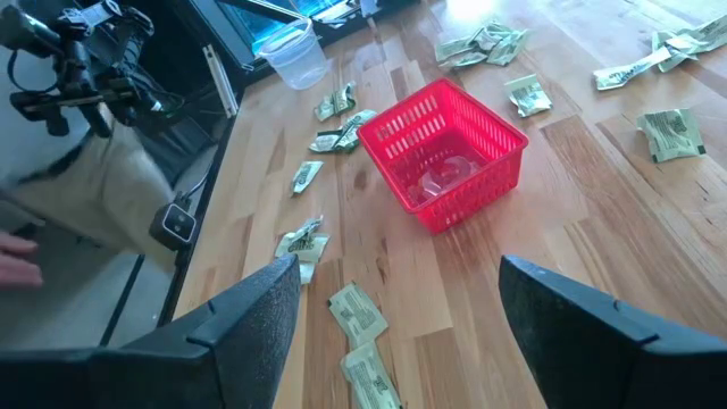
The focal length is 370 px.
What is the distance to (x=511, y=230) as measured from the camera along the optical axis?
1.035 ft

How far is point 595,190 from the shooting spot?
0.304 m

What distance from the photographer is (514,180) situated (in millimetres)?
327

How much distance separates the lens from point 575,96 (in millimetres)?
381

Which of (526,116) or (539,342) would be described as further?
(526,116)

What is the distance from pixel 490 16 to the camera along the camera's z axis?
55.4cm

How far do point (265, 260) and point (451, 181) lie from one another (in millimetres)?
228

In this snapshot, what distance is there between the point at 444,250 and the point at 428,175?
0.094 metres

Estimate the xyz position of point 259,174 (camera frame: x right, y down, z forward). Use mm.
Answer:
(-164, -47, 552)

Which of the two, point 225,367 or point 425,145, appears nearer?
point 225,367

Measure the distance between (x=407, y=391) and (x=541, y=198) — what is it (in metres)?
0.195

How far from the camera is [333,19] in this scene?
2.442 ft

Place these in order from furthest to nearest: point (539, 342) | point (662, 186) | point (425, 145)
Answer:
point (425, 145) → point (662, 186) → point (539, 342)

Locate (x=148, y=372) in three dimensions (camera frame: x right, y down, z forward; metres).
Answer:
(-0.026, 0.020, 0.044)

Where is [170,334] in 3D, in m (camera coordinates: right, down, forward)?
(-0.034, 0.022, 0.062)

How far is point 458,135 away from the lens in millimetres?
416

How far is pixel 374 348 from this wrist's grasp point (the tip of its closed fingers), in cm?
21.6

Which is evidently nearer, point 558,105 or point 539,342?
point 539,342

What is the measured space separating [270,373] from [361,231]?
0.307 m

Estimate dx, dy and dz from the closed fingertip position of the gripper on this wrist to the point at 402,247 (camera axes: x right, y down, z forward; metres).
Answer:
(0.021, 0.021, 0.245)

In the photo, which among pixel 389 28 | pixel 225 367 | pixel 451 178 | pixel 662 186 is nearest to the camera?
pixel 225 367

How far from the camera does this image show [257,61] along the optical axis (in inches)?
32.58

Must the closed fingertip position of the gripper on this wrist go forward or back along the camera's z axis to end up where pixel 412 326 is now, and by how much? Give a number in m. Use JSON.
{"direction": "forward", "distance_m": 0.191}

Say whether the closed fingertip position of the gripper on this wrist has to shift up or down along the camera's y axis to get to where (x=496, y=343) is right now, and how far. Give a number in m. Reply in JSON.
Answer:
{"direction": "down", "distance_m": 0.080}

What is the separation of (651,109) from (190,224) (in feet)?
1.833

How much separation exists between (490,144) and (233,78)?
0.678m

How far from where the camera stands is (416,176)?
40.4 cm
